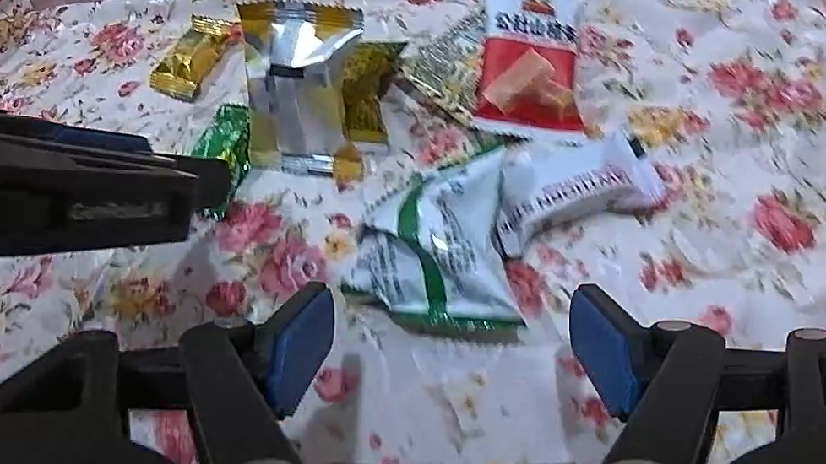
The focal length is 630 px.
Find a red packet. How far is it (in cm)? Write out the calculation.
Pixel: (527, 81)
Opposite edges: (484, 48), (576, 55)
Size in the image = √((576 - 484)² + (55 - 48)²) = 92 px
Physical size ≈ 4.0 cm
Depth = focal length × physical size / size in the image = 630 × 4.0 / 92 = 27.4 cm
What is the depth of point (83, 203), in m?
0.126
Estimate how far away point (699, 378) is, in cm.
7.5
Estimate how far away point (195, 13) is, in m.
0.360
